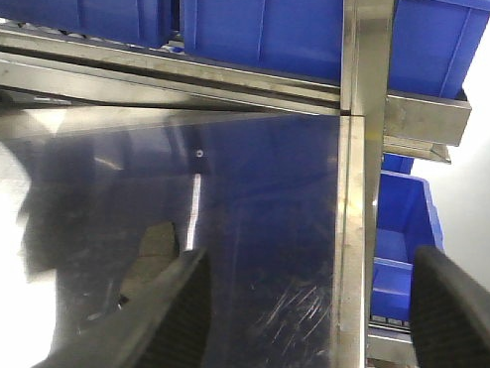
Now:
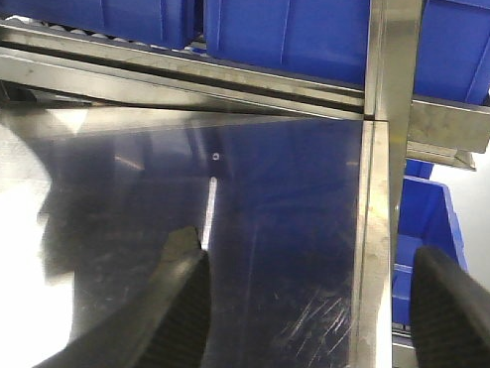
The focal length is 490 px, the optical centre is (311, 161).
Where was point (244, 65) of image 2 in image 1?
[221, 63]
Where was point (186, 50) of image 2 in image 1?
[164, 48]
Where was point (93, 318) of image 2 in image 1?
[71, 313]
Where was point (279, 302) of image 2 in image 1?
[255, 292]
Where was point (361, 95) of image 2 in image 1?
[337, 91]
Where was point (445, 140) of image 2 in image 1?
[421, 134]
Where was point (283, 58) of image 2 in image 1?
[260, 55]
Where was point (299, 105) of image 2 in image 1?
[277, 102]
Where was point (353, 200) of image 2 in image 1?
[329, 193]
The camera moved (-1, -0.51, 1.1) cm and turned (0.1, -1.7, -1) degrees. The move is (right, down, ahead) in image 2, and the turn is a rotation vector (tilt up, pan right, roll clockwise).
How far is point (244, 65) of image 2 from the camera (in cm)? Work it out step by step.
Match in image 1: (221, 63)
Lens distortion: small
With the camera's turn undone = (221, 63) rotated by (-0.1, 1.7, 1) degrees = (238, 63)
Shift in x = 238 − 244 = -6 px, too small to triangulate
Estimated depth ≈ 75.8 cm
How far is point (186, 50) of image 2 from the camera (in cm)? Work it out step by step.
Match in image 1: (164, 48)
Lens distortion: small
With the camera's turn undone = (164, 48) rotated by (-0.1, 1.7, 1) degrees = (182, 47)
Shift in x = 182 − 186 = -4 px, too small to triangulate
Estimated depth ≈ 81.7 cm
